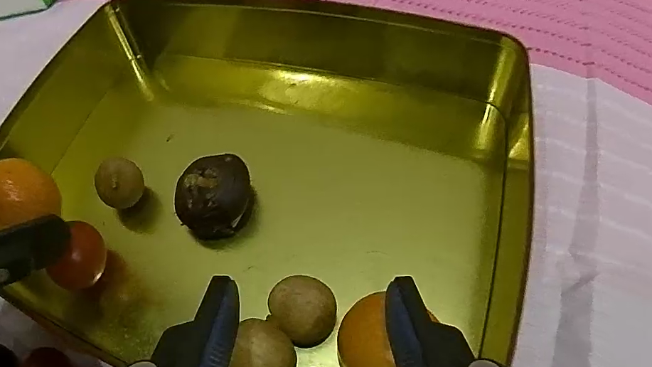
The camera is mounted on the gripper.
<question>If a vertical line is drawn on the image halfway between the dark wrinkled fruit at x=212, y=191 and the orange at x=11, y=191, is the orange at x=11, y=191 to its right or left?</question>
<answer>left</answer>
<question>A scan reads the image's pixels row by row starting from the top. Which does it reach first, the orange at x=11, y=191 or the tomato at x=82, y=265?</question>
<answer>the orange</answer>
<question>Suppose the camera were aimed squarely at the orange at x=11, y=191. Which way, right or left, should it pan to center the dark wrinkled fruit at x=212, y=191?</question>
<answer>right</answer>
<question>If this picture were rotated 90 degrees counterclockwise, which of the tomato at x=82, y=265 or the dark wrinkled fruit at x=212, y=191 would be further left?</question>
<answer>the dark wrinkled fruit</answer>
